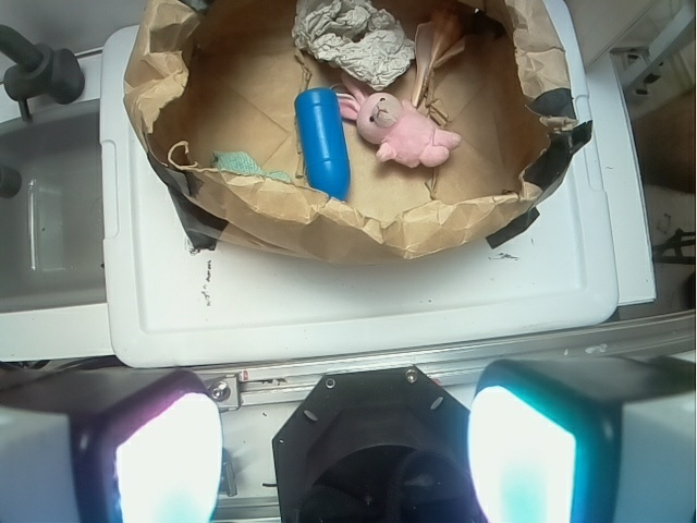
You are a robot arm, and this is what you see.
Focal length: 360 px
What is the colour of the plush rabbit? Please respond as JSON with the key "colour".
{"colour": "pink"}
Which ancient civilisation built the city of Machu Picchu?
Machu Picchu was built by the Inca civilisation.
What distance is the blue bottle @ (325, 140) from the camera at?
25.9 cm or so.
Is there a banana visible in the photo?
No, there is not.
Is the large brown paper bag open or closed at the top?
The brown paper bag is open at the top.
